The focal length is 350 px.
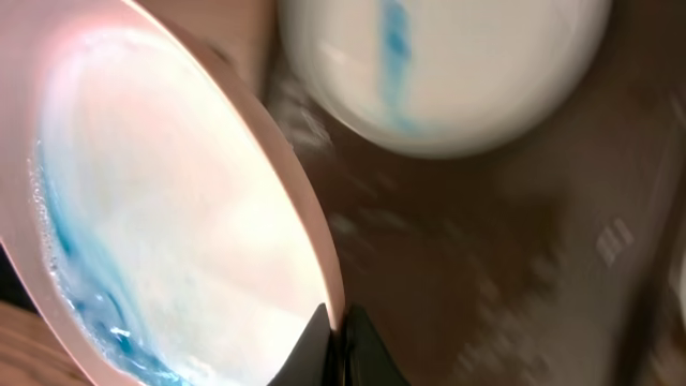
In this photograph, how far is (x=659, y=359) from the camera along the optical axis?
220mm

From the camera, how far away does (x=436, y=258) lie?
0.257m

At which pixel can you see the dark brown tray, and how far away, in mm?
(504, 237), 244 mm

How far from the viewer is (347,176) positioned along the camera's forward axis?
0.901 feet

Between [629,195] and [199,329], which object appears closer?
[199,329]

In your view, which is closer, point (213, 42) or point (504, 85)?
point (504, 85)

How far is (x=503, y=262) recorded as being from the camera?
244mm

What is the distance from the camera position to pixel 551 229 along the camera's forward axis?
23.6cm

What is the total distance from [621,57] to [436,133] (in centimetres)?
12.5

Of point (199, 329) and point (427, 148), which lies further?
point (427, 148)

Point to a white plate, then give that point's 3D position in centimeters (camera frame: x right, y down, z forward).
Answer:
(162, 216), at (-7.3, 1.0, 14.2)

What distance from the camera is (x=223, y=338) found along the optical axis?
0.443 feet

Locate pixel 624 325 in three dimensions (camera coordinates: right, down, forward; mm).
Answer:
(186, 87, 225)

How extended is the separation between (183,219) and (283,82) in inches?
7.18

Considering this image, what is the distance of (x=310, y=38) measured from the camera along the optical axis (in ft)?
0.901

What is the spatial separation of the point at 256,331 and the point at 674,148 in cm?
26.9

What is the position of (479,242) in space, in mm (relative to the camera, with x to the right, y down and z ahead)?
(100, 37, 249)

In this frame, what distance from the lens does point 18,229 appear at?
156 mm

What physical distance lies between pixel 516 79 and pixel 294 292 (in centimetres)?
21.0
